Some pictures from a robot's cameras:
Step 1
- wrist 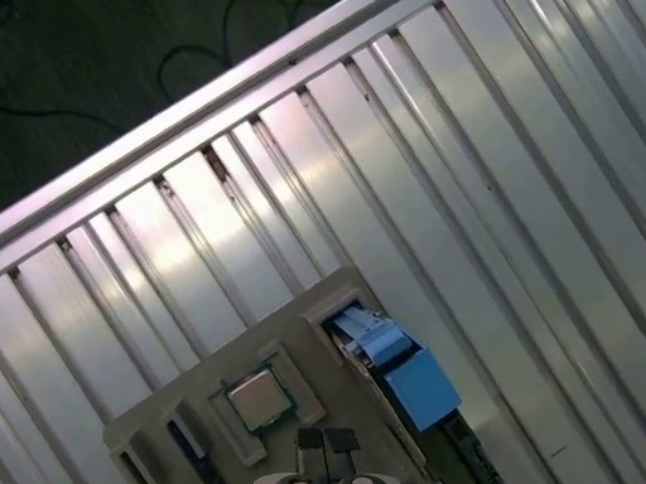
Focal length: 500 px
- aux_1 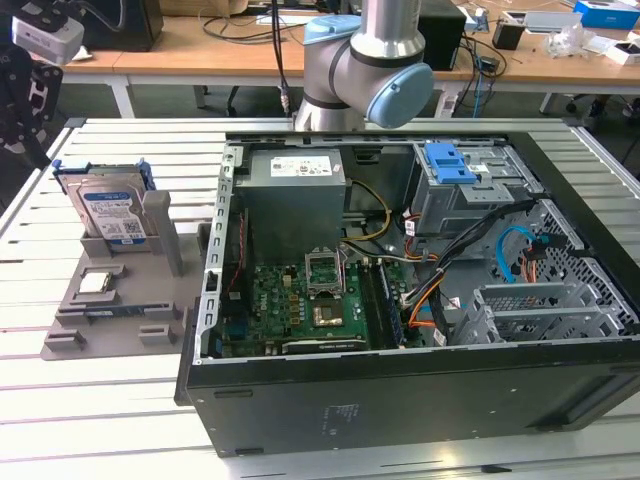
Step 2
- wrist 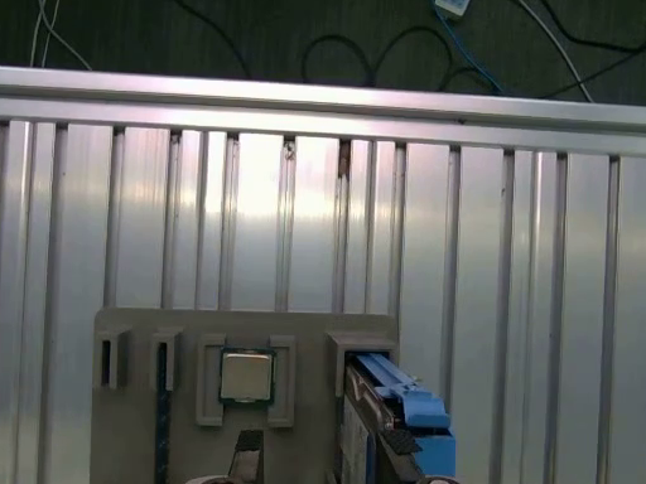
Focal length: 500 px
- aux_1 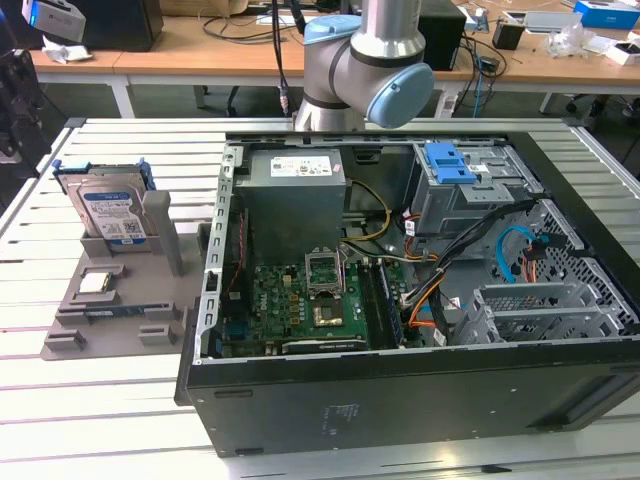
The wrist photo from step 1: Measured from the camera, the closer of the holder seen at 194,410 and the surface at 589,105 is the holder seen at 194,410.
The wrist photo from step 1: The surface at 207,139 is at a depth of 14 in.
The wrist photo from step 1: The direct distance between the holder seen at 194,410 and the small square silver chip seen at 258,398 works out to 2 in.
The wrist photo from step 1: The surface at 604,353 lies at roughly 15 in from the camera.
